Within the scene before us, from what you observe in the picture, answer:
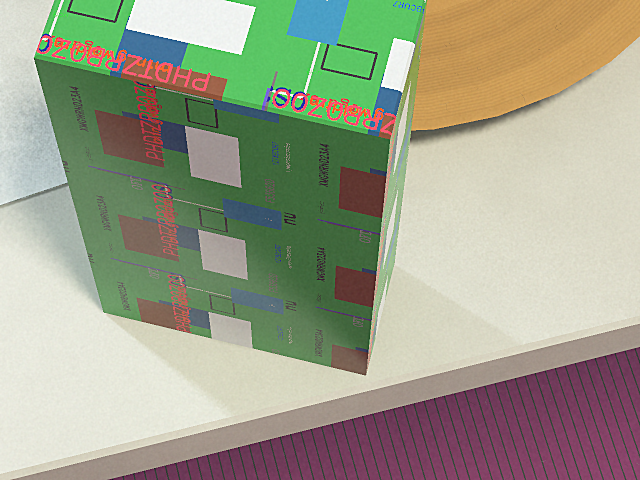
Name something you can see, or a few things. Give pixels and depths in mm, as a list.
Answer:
- box (239, 162): 453 mm

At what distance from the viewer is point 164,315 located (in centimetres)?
57.0

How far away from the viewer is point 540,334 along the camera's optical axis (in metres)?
0.581

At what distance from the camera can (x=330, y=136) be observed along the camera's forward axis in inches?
16.82

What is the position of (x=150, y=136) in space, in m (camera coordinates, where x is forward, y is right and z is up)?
(0.452, -0.042, 0.026)

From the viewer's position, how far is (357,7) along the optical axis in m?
0.434

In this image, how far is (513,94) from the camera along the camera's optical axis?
591 millimetres

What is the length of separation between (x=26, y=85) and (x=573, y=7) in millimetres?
188

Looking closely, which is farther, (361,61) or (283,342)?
(283,342)

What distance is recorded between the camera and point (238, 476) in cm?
140.8

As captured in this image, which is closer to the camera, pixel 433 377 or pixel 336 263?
pixel 336 263

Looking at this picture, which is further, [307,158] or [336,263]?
[336,263]

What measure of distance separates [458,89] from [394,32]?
0.544ft

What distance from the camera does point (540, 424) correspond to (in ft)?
4.684

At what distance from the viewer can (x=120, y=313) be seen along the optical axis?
1.897 ft

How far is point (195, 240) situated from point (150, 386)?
0.271 ft

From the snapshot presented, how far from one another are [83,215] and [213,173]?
63 mm

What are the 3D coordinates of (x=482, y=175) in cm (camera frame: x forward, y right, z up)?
(60.3, 5.4, 2.2)
